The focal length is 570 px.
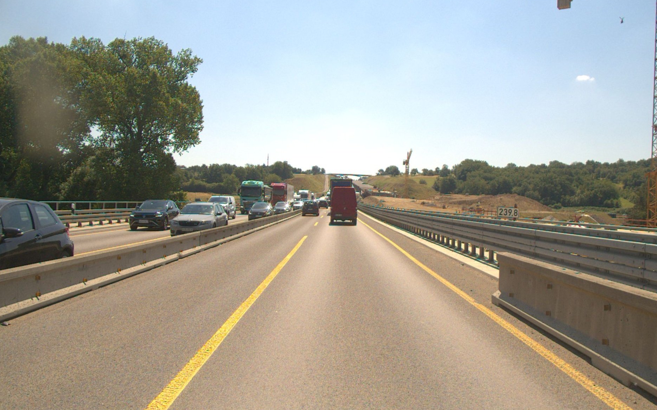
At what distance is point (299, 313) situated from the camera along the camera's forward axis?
805 cm

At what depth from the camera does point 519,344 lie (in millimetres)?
6404

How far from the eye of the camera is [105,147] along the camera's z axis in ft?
239

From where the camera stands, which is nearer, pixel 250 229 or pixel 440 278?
pixel 440 278

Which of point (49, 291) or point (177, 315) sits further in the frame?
point (49, 291)

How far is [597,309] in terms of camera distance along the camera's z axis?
5.87 metres

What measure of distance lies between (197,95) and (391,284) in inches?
2820

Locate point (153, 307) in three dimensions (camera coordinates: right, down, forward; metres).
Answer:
(-2.55, 1.43, 8.34)

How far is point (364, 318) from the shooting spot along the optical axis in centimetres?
772

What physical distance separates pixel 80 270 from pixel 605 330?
7.78m

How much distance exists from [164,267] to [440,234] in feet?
43.2

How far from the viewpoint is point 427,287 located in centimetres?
1073

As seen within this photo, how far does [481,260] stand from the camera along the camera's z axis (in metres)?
15.2

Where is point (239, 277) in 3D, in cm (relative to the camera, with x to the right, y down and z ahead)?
(-183, 142, 1175)

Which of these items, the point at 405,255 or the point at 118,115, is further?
the point at 118,115

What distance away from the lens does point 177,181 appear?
77.4 m

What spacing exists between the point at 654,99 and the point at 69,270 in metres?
86.7

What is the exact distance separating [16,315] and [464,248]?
1426cm

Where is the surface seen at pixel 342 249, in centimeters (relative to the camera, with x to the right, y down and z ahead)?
(49, 143, 1919)

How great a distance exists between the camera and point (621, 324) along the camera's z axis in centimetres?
536

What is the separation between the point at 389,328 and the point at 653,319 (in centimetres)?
314

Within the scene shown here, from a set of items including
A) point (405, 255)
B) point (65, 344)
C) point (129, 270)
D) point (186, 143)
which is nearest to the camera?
point (65, 344)

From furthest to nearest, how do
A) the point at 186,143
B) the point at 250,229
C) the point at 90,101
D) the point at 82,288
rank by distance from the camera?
the point at 186,143, the point at 90,101, the point at 250,229, the point at 82,288
